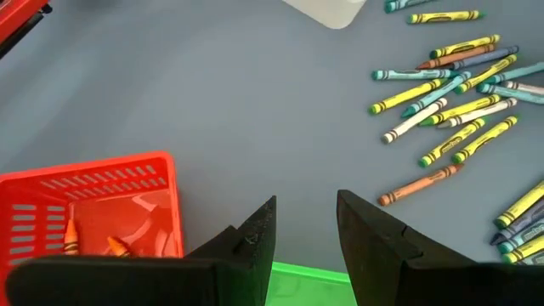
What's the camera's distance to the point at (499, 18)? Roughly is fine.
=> approximately 12 in
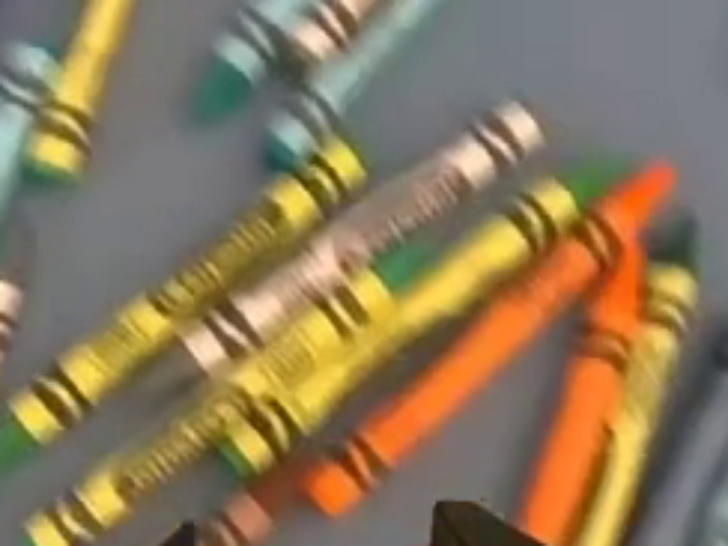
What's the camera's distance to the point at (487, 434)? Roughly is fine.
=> approximately 7 in
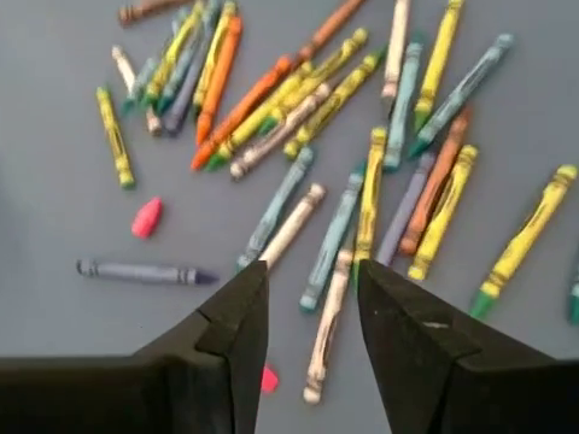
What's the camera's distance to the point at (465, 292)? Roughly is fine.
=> approximately 8 in
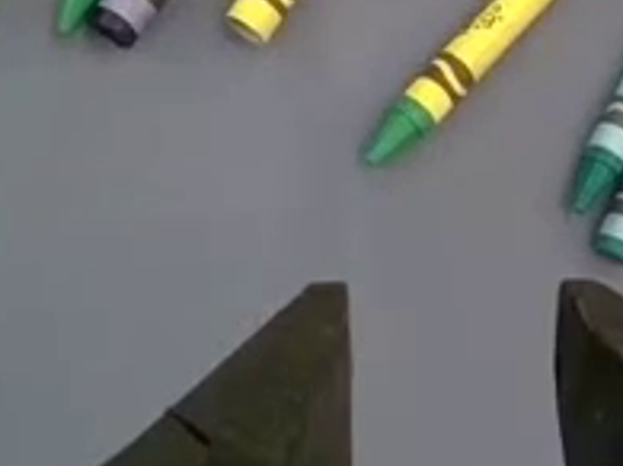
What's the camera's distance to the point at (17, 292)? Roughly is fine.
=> approximately 7 in
